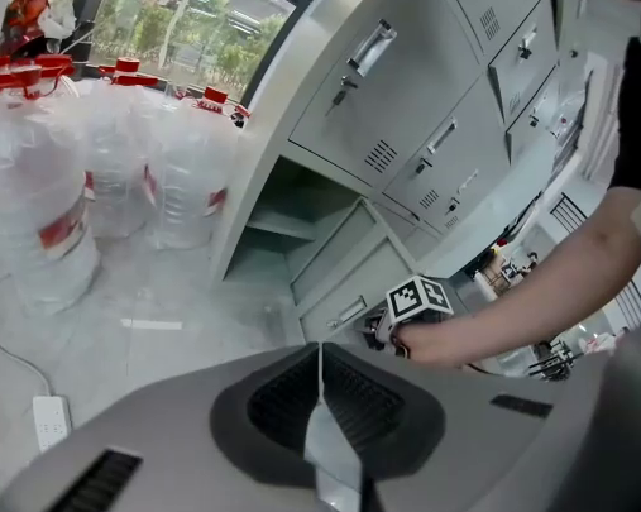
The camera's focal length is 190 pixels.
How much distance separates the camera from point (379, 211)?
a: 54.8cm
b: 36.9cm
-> a
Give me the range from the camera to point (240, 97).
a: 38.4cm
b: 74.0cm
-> b
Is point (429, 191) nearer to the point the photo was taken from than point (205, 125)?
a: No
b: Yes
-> a
